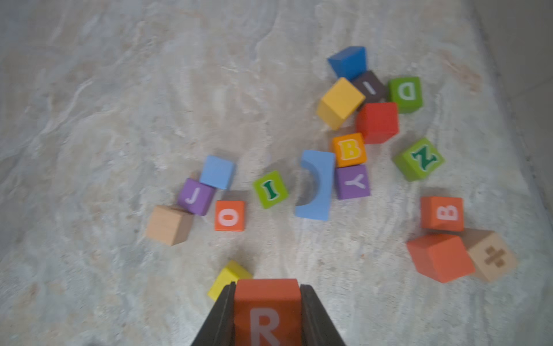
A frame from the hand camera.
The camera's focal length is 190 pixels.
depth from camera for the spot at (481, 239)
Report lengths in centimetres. 16.8
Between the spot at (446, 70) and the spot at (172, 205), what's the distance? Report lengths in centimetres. 33.8
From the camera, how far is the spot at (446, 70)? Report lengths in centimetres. 21.5
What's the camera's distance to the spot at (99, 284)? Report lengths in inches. 8.6
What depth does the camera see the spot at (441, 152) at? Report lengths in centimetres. 20.5
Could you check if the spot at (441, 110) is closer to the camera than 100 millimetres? Nope.
